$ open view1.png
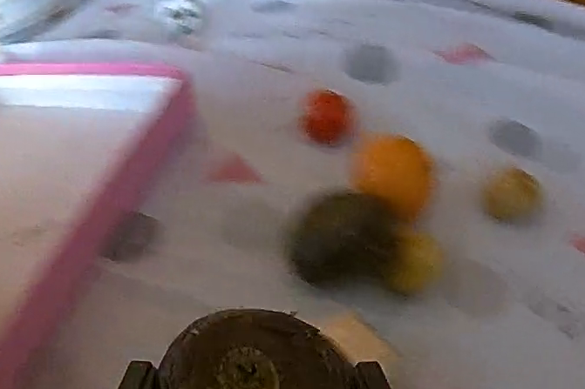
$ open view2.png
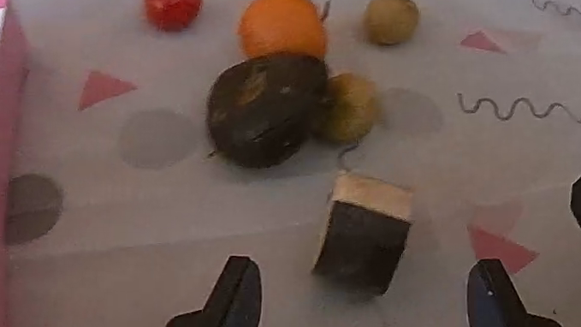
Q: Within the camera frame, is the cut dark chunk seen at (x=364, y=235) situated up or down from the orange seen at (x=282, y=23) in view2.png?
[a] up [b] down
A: [b] down
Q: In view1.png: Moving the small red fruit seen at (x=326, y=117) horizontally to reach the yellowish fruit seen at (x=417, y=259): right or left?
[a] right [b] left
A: [a] right
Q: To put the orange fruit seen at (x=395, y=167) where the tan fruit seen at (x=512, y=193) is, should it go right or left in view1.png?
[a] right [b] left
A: [a] right
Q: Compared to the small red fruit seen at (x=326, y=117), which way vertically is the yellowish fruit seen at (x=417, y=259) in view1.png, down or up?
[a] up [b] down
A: [b] down
